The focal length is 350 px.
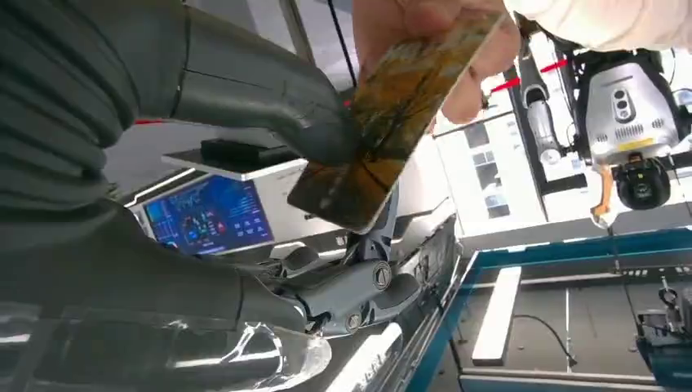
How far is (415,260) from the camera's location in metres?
2.807

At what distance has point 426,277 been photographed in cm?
309.0

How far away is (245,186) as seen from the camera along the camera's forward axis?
672.4 cm

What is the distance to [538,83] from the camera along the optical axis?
1596 millimetres
